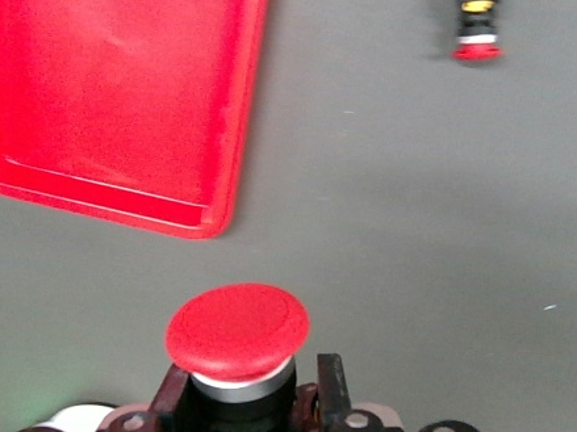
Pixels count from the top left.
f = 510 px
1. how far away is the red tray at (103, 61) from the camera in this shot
46.1cm
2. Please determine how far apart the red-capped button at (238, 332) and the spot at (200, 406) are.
2.6cm
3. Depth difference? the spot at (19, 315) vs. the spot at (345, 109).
13.2cm
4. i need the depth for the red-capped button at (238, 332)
13.7cm
